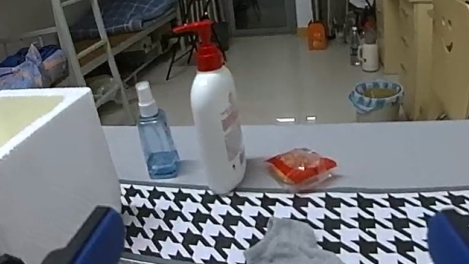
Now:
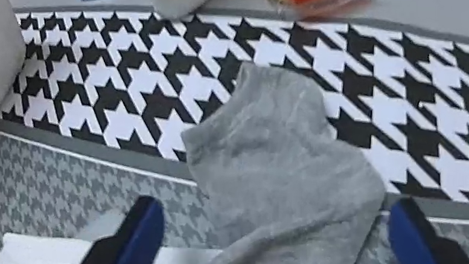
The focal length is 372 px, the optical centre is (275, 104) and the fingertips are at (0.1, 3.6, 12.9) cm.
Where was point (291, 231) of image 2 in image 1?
out of view
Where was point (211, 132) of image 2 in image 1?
[258, 251]
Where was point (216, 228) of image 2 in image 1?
out of view
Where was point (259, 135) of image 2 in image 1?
[282, 251]
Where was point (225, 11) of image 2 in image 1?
[252, 189]
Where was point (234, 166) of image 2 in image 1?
out of view
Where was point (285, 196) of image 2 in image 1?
out of view
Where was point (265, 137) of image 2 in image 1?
[286, 252]
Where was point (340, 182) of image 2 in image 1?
out of view
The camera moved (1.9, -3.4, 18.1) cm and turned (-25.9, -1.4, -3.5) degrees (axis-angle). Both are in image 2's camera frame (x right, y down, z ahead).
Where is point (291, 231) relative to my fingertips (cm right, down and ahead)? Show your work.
Same point in image 1: out of view, so can't triangulate
Depth ≈ 13.0 cm
Right of the camera ≈ 0.6 cm
Down from the camera ≈ 4.6 cm
From the fingertips = (right, down, depth) - fingertips = (0.6, 4.6, 13.0) - (0.1, 3.6, 12.9) = (0.5, 1.0, 0.1) cm
Would the fingertips close on that exact spot? yes
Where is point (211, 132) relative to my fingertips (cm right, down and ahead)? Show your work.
Same point in image 1: (258, 251)
Lens distortion: too large to triangulate
Depth ≈ 17.2 cm
Right of the camera = (x - centre x) · depth / focal length = (211 - 275) · 17.2 / 372 = -3.0 cm
Down from the camera = (y - centre y) · depth / focal length = (132 - 104) · 17.2 / 372 = 1.3 cm
From the fingertips = (right, down, depth) - fingertips = (-3.0, 1.3, 17.2) - (0.1, 3.6, 12.9) = (-3.1, -2.3, 4.3) cm
Would the fingertips close on that exact spot? no
